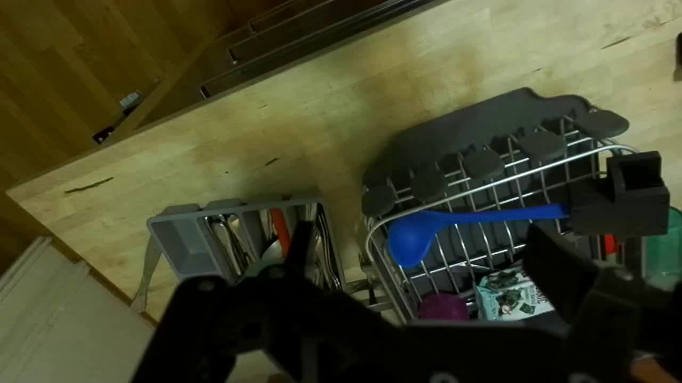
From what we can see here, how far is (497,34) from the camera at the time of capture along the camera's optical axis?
449 mm

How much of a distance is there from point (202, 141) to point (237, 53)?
1.368ft

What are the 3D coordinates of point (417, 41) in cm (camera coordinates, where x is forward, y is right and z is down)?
(45.3, 8.7, -17.6)

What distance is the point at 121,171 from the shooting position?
21.50 inches

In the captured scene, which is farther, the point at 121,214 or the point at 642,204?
the point at 121,214

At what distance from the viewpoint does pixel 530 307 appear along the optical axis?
60.1 cm

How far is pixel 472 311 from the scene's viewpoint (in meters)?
0.658

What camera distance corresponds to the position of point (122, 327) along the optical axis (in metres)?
2.046

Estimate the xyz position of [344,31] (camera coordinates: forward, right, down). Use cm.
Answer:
(59.7, 0.3, -24.8)

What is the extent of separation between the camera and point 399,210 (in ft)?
1.711

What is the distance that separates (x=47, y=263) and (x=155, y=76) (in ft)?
3.593

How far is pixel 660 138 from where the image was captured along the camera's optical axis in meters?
0.530

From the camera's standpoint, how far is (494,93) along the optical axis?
1.618ft

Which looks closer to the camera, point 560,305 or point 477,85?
point 560,305

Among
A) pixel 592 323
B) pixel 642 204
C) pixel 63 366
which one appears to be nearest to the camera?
pixel 592 323

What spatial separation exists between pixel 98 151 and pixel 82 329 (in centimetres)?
174.0

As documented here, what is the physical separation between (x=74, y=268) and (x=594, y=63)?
2224 mm

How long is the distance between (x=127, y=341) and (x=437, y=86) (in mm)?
2196

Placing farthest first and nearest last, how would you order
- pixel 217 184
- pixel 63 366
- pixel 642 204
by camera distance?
pixel 63 366, pixel 217 184, pixel 642 204

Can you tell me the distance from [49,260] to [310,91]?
192.0 centimetres

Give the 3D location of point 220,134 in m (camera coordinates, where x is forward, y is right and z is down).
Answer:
(0.518, -0.163, -0.078)

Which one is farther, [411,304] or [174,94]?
[174,94]

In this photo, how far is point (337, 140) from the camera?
528mm
